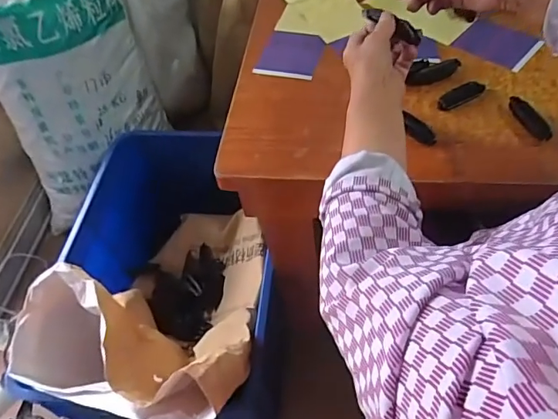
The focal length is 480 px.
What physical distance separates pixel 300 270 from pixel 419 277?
555 mm

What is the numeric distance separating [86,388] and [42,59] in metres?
0.692

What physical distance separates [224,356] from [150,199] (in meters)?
0.556

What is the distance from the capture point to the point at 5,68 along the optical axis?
1.050 m

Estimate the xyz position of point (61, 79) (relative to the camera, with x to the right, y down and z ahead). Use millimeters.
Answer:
(-469, -281, 1072)

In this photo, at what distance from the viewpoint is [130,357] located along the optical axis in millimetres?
704

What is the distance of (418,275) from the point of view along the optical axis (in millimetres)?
282

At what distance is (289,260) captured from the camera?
2.666ft

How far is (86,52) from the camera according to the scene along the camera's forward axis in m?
1.074

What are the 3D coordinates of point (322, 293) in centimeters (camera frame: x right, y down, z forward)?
(3.3, 6.2, 35.2)

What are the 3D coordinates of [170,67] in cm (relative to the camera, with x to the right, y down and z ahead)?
(-31.4, -41.2, 142.0)

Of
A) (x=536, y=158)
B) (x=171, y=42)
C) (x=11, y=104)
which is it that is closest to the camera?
(x=536, y=158)

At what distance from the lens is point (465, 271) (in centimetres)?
27.9

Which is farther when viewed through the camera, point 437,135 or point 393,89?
point 437,135

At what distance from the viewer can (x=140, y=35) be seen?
1.306 m

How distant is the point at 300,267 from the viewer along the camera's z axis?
82.7 centimetres

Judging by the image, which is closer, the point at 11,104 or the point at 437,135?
the point at 437,135

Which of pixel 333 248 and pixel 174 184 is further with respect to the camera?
pixel 174 184

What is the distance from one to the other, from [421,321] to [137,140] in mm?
920

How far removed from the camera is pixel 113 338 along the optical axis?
69.5 cm

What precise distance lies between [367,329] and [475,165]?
0.376 metres

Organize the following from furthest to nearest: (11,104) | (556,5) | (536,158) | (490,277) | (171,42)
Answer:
(171,42)
(11,104)
(536,158)
(556,5)
(490,277)

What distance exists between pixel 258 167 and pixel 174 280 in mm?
599
